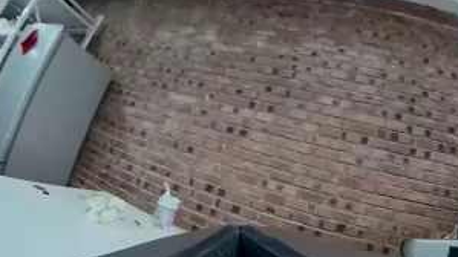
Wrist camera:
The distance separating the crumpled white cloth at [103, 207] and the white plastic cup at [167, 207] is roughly 29.0 cm.
